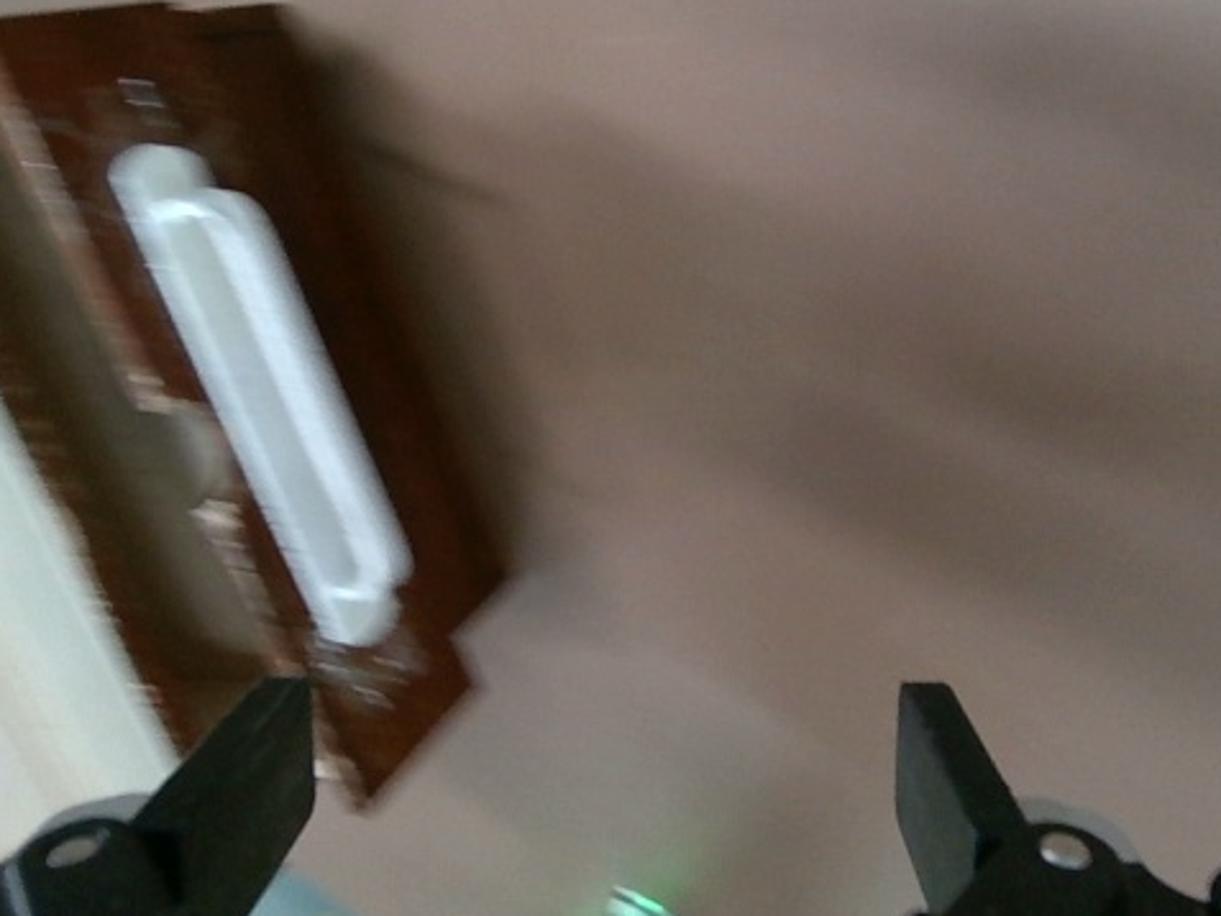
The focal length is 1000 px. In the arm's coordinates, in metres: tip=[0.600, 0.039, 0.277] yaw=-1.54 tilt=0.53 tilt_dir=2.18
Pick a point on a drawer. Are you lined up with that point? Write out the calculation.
Drawer: pixel (369, 548)
Spot straight below the gripper: (948, 183)
Offset right in the image ≈ -0.212 m
Offset up in the image ≈ -0.160 m
Image right, in the arm's axes = (cos(yaw), sin(yaw)) = (cos(-1.54), sin(-1.54)) = (0.031, -1.000)
Image up, in the arm's axes = (-sin(yaw), cos(yaw)) = (1.000, 0.031)
Move = offset right · image right + offset up · image up = -0.212 · (0.031, -1.000) + (-0.160) · (1.000, 0.031) = (-0.167, 0.207) m
Goal = tip + move = (0.600, 0.039) + (-0.167, 0.207) = (0.433, 0.246) m
Length of the move = √((-0.167)² + 0.207²) = 0.266 m
Lined up (within 0.02 m)? 0.266 ≥ 0.02, so no
